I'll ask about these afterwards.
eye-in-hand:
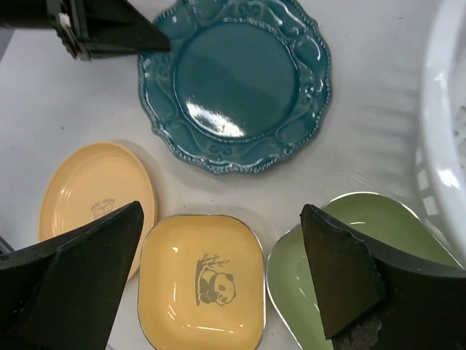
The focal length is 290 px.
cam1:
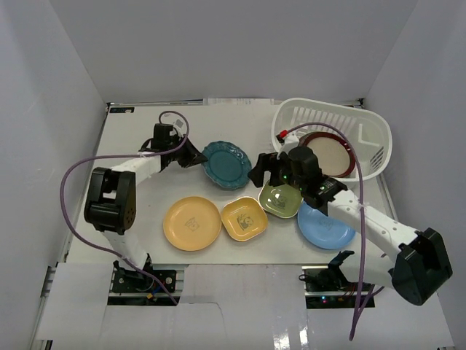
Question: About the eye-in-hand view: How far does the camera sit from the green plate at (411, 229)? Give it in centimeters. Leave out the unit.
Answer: 23.4

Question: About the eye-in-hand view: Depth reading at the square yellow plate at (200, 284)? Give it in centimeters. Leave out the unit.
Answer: 32.2

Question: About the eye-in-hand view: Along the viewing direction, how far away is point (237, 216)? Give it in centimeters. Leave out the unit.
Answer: 32.2

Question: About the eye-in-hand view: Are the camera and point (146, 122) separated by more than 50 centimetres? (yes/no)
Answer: no

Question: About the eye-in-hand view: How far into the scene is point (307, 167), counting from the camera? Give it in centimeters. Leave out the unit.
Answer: 30.3

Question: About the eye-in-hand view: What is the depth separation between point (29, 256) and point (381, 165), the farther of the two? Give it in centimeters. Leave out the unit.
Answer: 19.8

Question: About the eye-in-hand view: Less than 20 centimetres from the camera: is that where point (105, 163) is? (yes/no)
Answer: no

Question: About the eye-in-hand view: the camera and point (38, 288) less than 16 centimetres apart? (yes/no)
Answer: yes

